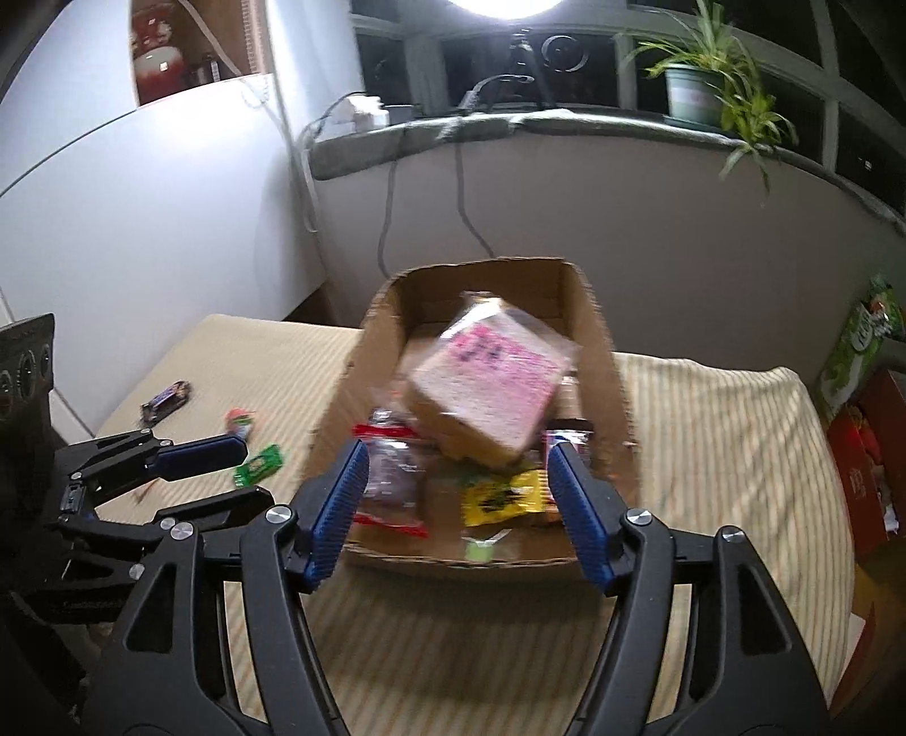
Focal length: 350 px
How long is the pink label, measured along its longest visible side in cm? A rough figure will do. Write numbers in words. seven centimetres
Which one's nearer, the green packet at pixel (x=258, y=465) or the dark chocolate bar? the green packet
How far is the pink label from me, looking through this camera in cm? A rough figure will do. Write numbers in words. twenty-one centimetres
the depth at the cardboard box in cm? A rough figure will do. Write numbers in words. thirty-two centimetres
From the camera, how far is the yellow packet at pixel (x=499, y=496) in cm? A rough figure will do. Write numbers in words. nineteen centimetres
